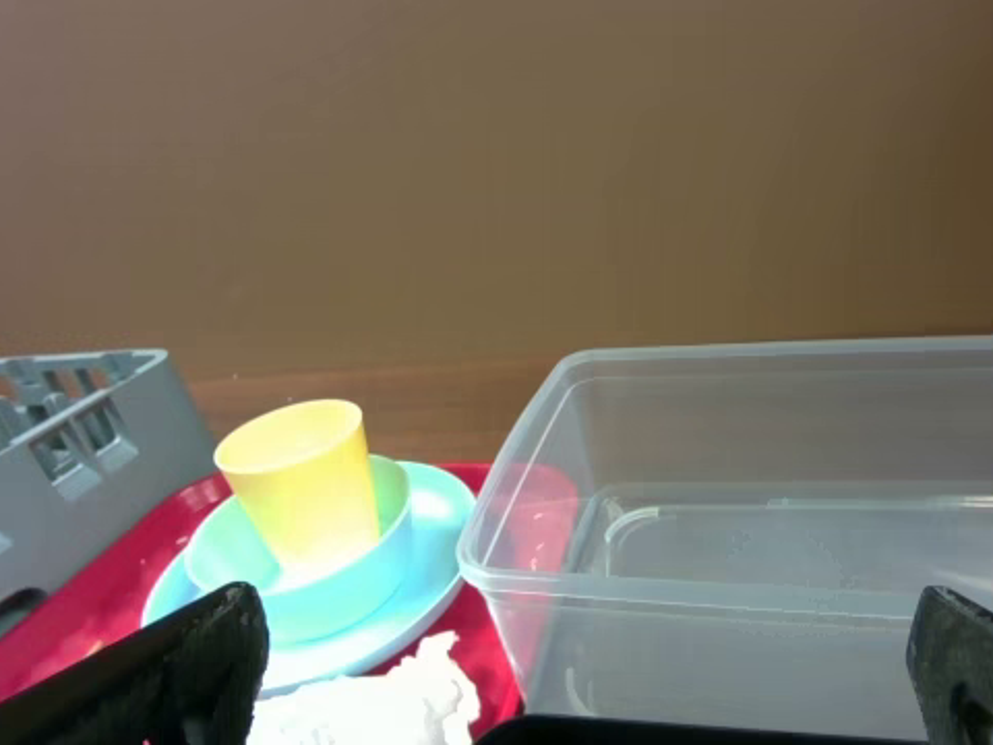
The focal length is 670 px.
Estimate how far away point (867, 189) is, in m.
0.537
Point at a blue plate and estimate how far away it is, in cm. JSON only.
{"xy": [367, 642], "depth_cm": 32.7}
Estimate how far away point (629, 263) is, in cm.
59.2
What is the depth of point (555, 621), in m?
0.243
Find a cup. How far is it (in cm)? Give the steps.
Pixel: (292, 458)
Endpoints: (249, 517), (367, 458)
Size in the image = √((367 − 249)² + (517 − 458)²) = 132 px
True size ≈ 6.5 cm
Depth = focal length × true size ÷ size in the image = 670 × 6.5 ÷ 132 = 33.0 cm
